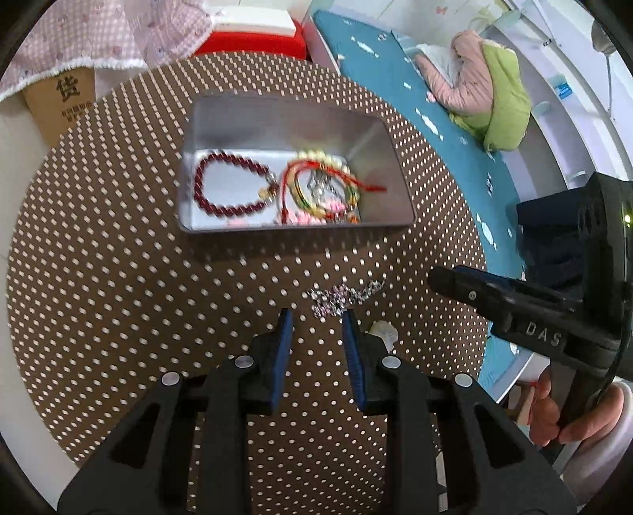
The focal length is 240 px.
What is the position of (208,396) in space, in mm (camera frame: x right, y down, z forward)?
(-31, 40, 57)

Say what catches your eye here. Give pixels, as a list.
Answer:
- brown dotted table (118,277)
- open metal tin (379,130)
- silver chain (340,297)
- dark red bead bracelet (233,186)
- cardboard box (63,103)

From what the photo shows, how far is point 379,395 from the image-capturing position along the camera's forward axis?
0.065 m

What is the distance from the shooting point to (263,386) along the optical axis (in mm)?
68

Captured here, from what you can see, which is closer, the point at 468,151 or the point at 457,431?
the point at 457,431

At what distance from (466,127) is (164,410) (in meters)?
1.285

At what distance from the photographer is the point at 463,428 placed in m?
0.045

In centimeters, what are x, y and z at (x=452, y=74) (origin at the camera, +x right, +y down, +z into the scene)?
(65.5, -87.9, 77.9)

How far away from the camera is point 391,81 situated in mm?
725

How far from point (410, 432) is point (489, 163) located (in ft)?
4.135

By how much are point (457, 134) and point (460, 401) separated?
109.6 centimetres

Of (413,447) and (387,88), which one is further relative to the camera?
(387,88)

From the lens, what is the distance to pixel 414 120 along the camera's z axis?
2.310ft

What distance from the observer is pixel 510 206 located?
2.893 feet

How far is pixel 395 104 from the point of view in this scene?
68.7cm

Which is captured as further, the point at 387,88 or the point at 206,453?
the point at 387,88

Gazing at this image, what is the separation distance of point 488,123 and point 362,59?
64.7 centimetres

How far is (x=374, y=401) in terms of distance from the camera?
0.206ft
